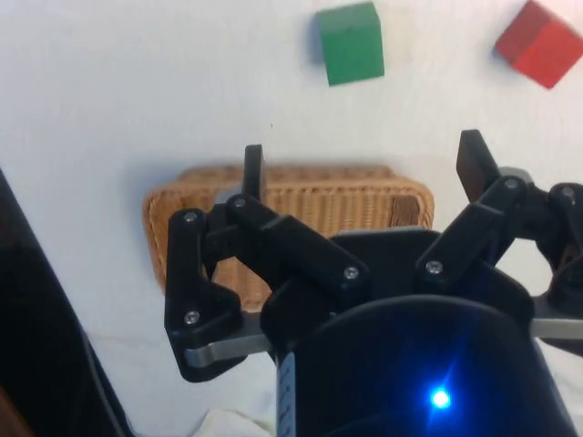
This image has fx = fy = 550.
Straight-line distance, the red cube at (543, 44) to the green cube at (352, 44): sixteen centimetres.
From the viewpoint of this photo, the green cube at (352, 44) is forty-seven centimetres away.
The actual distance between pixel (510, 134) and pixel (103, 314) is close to fifty-five centimetres.
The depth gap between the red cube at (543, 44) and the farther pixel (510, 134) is twelve centimetres.
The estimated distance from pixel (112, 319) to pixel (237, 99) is thirty-seven centimetres.
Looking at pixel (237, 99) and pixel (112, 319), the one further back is pixel (112, 319).
